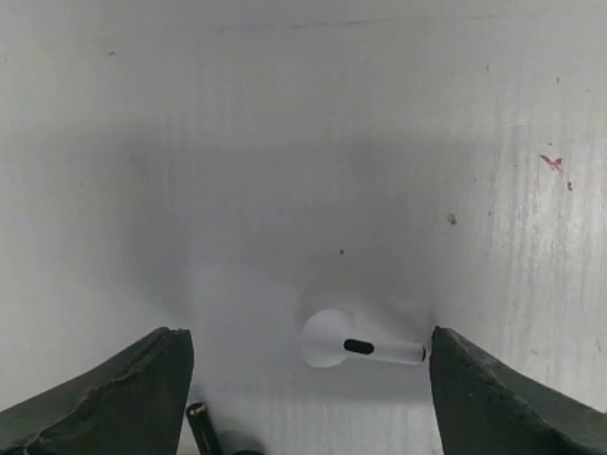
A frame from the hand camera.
1. What depth would a depth sensor at the camera report for the surface at 290,59?
14.0 centimeters.
2. Tell me the distance between the camera and the surface at 499,117.
13.7 centimeters.
3. I'm checking: the surface at 469,164 further than 30 centimeters from the camera? Reply YES or NO.
NO.
4. What distance separates the surface at 27,308 from the surface at 469,164?
12.9 centimeters.
5. Can you tell how far the surface at 14,397 is from the camera?
16.7 centimeters.
6. How far back from the lens is the surface at 53,179?
15.3 centimeters.
7. How far back from the lens is the surface at 27,308?
16.1 centimeters.
8. In this picture, how far from the camera is the surface at 306,445?
15.9 centimeters.
